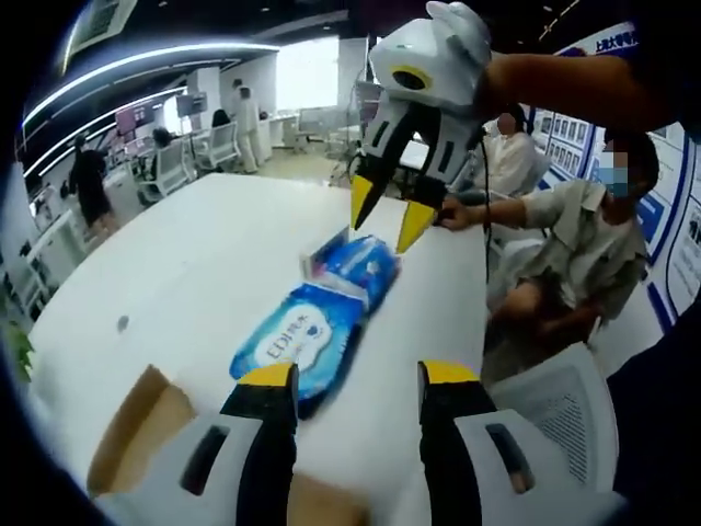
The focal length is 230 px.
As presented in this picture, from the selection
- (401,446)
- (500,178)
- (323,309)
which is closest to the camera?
(401,446)

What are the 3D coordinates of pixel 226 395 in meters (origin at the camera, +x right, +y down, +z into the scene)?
(-0.173, 0.174, 0.227)

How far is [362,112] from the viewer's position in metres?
0.635

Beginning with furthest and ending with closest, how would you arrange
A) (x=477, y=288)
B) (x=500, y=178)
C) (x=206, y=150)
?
(x=206, y=150) > (x=500, y=178) > (x=477, y=288)

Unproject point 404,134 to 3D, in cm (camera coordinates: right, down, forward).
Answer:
(4.0, -11.1, 17.9)

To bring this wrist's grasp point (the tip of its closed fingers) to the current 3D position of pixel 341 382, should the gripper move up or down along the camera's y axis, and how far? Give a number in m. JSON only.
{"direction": "down", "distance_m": 0.102}

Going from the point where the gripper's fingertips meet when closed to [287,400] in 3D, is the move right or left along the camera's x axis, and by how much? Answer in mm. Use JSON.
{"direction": "left", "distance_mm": 24}

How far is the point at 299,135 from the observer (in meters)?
4.008

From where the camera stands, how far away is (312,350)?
25.7 centimetres

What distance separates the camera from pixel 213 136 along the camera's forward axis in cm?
212.9

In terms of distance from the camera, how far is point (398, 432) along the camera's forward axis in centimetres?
21.2

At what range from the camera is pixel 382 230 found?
534 mm

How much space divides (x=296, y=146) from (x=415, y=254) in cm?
452.7

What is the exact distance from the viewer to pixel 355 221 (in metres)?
0.209

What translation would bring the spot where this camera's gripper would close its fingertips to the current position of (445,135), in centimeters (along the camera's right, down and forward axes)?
(7.0, -14.9, 2.9)

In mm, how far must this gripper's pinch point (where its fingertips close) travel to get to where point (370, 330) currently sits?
209

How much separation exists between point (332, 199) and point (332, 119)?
4024mm

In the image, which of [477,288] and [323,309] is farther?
[477,288]

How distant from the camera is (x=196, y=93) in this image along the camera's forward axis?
206.7 cm

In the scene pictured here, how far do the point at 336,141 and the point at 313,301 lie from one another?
236.7 cm

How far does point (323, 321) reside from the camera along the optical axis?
0.954ft

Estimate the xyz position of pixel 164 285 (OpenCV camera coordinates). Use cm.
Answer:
(-41.1, 5.1, 35.9)

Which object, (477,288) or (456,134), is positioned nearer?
(456,134)

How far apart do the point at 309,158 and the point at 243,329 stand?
3.931m

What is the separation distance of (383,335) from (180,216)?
72.8 cm

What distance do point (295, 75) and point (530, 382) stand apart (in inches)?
215.59

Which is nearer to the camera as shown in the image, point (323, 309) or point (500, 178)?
point (323, 309)
